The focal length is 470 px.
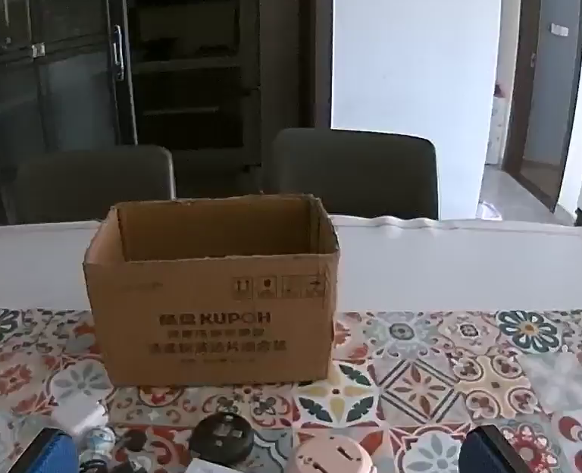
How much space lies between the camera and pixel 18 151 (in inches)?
68.07

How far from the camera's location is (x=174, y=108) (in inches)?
117.85

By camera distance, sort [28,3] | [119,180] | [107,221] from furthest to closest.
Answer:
[28,3], [119,180], [107,221]

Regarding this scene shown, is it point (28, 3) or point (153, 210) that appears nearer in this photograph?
point (153, 210)

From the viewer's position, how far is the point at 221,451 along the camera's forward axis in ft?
1.20

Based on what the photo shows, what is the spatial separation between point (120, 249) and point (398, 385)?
1.147ft

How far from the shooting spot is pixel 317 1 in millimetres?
1421

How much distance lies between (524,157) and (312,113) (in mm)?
2862

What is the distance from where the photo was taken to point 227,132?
301.0 centimetres

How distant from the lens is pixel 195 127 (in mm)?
3033

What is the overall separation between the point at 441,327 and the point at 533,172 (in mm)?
3651

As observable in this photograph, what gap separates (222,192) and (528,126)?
2612 mm

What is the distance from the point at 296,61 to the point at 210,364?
151.8 centimetres

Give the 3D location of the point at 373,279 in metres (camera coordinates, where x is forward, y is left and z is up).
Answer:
(0.667, -0.119, -0.061)

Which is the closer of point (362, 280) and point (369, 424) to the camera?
point (369, 424)

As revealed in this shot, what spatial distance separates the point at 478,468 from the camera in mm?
91

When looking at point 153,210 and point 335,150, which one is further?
point 335,150

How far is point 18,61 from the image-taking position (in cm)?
155.6

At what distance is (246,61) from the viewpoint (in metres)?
1.73

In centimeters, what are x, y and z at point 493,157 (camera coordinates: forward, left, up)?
(367.2, -171.1, 70.6)

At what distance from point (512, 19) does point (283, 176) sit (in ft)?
10.86

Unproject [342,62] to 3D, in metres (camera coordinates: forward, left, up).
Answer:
(1.519, -0.177, 0.598)

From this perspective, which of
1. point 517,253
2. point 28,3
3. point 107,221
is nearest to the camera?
point 107,221
